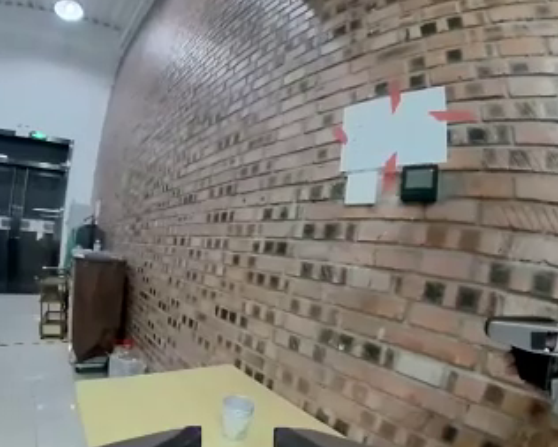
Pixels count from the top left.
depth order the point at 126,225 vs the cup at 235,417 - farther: The point at 126,225
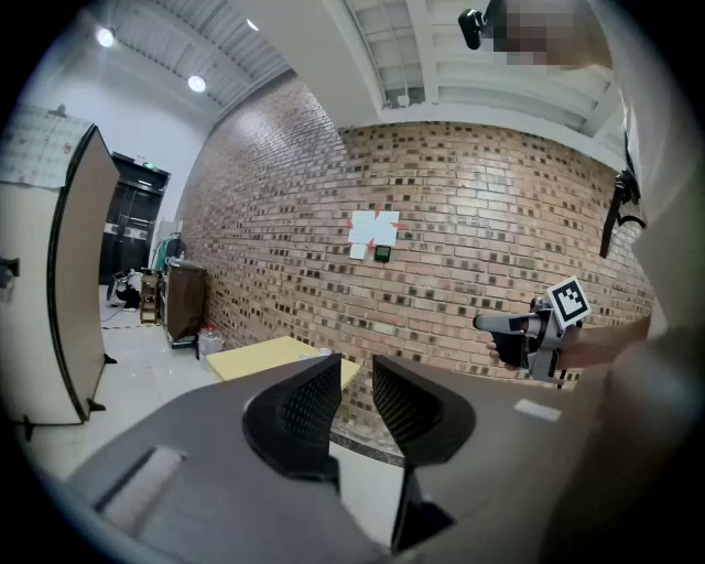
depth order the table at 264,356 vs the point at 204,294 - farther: The point at 204,294
